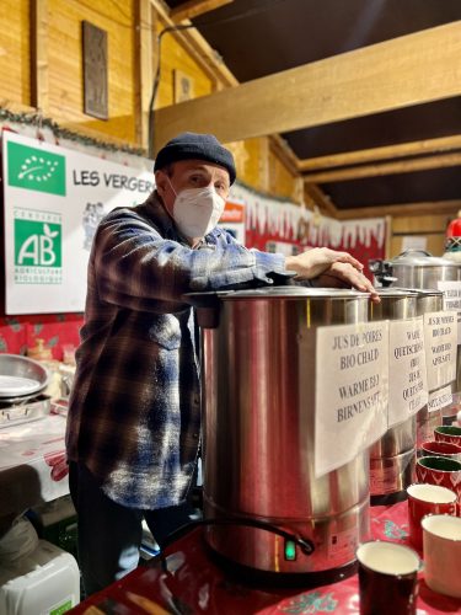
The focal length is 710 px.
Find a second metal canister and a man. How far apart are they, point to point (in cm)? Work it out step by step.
Second metal canister: at (403, 433), depth ≈ 162.0 cm
Man: at (155, 351), depth ≈ 168.8 cm
Offset across the image ≈ 60.3 cm
Depth offset = 168.8 − 162.0 = 6.8 cm
Distance = √(offset across the image² + depth offset²) = √(60.3² + 6.8²) = 60.7 cm
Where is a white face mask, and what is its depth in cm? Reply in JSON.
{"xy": [197, 210], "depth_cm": 191.6}
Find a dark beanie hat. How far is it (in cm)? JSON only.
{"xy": [196, 151], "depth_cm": 183.2}
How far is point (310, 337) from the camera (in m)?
1.28
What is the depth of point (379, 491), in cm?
160.1
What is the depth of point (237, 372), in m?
1.33
